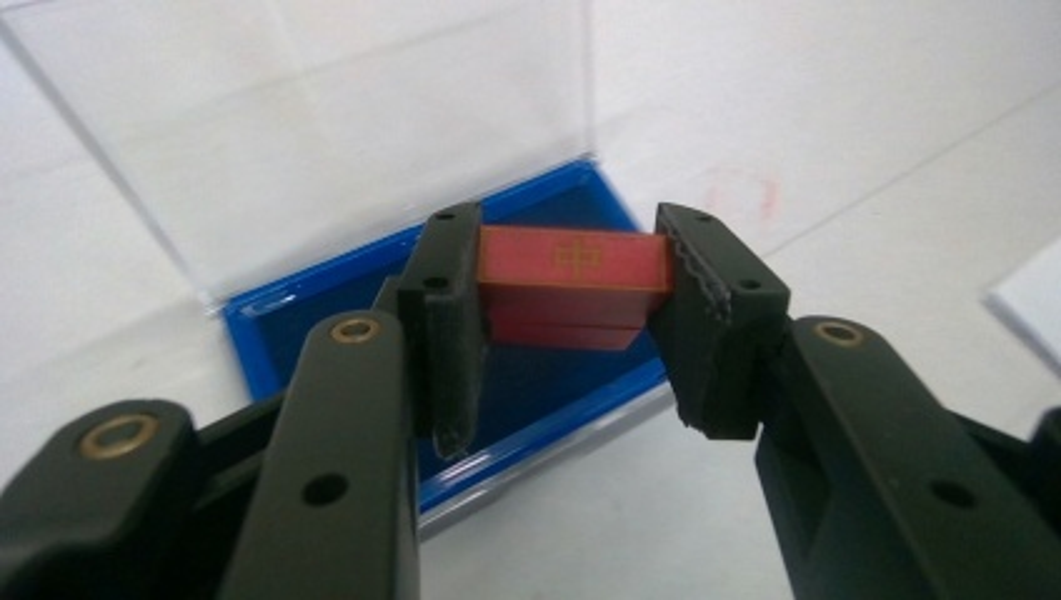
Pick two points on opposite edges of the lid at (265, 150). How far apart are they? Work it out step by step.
Actual size ≈ 18.9 cm
Endpoints: (91, 150), (586, 150)
Apparent size = 586 - 91 = 495 px
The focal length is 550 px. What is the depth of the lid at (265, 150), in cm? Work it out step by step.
Depth = focal length · actual size / apparent size = 550 · 18.9 / 495 = 21.0 cm
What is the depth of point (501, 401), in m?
0.159
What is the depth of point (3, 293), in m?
0.177
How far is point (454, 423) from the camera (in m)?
0.089
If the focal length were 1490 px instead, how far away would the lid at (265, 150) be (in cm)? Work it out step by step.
Depth = focal length · actual size / apparent size = 1490 · 18.9 / 495 = 56.9 cm
